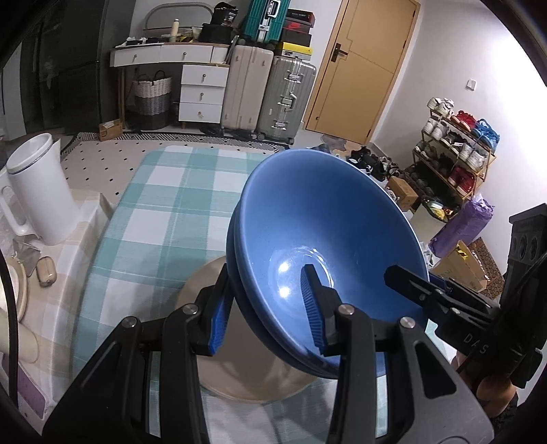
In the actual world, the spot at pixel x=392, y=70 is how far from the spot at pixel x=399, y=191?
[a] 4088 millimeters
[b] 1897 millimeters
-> b
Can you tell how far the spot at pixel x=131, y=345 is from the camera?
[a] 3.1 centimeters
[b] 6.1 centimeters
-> b
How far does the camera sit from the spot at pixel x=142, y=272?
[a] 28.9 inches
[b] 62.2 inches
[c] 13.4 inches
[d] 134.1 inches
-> c
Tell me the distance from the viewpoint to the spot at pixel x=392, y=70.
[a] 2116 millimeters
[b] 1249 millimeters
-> a
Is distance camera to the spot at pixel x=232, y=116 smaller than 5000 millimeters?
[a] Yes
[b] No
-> a
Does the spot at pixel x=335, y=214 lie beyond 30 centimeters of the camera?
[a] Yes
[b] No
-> b
